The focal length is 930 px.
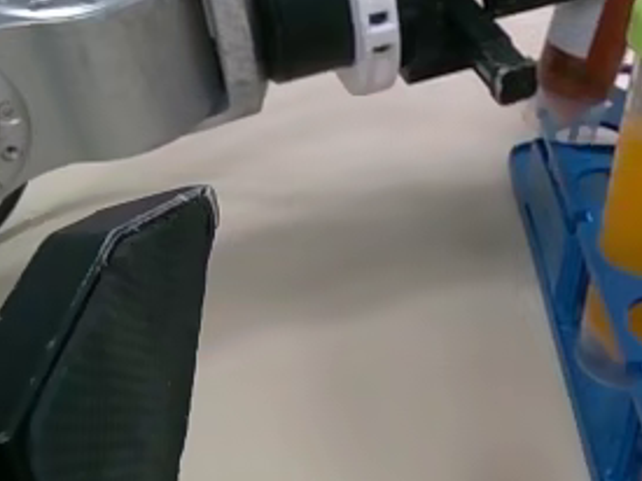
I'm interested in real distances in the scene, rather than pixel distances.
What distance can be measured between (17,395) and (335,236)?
265 mm

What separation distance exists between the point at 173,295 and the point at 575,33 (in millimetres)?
227

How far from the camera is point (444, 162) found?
37.3cm

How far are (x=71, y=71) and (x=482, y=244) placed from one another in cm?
16.2

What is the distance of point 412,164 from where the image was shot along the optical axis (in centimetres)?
37.3

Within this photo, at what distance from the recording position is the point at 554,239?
0.936 feet

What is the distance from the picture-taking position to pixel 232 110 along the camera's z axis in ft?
0.82

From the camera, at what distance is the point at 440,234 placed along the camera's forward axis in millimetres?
330

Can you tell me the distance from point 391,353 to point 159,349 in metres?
0.19

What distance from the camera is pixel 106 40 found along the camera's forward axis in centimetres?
21.6

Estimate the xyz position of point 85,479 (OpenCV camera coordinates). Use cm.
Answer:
(-1.7, 1.8, 7.1)

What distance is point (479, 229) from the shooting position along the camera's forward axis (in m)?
0.33

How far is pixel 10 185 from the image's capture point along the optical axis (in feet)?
0.77

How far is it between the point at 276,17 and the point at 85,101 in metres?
0.05

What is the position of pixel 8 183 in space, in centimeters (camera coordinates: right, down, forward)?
(-7.5, -1.4, 23.3)

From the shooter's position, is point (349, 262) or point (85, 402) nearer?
point (85, 402)

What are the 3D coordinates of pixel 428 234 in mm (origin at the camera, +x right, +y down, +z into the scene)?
(39, -2, 330)

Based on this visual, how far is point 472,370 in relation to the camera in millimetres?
272

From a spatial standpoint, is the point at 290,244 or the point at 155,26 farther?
the point at 290,244

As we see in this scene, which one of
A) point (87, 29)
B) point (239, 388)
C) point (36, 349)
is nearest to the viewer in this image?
point (36, 349)

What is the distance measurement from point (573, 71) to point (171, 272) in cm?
23.3

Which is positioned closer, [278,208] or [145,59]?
[145,59]

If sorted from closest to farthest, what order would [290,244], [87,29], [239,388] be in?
[87,29] < [239,388] < [290,244]
